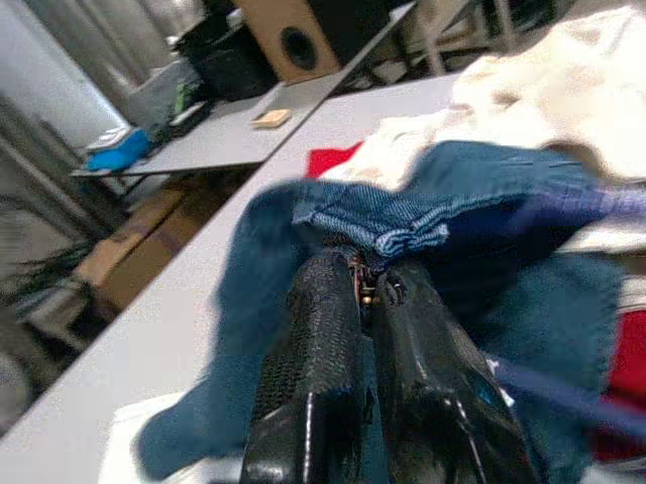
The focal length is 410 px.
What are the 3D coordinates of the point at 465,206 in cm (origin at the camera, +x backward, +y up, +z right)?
(-9.9, 1.0, 3.4)

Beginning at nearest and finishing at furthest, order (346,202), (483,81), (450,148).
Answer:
1. (346,202)
2. (450,148)
3. (483,81)

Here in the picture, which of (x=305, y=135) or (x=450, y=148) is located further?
(x=305, y=135)

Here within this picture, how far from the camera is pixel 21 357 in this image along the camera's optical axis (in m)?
1.00

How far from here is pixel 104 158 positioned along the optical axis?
1.23m

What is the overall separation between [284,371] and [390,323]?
0.78 inches

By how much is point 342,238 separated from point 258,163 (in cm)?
70.7

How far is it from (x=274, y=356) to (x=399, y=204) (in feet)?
0.17

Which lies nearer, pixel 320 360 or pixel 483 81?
pixel 320 360

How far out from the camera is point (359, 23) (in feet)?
2.98

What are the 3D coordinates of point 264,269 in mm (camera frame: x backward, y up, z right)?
(-139, -8, -21)

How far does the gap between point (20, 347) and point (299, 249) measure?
1182 mm

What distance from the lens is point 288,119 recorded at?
0.84m

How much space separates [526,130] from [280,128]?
23.08 inches

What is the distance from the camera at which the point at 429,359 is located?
60 millimetres

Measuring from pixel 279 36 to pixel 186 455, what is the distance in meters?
0.90

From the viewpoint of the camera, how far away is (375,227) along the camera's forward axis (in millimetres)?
96

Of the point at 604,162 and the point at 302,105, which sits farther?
the point at 302,105

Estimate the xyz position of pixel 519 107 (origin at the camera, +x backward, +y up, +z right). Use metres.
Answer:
(-0.359, 0.123, 0.171)

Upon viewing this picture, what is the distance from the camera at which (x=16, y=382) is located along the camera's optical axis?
0.99 metres

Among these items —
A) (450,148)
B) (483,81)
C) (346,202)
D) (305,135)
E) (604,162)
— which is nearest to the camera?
(346,202)

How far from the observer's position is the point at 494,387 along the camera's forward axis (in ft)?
0.20

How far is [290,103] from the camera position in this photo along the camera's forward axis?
0.90 metres
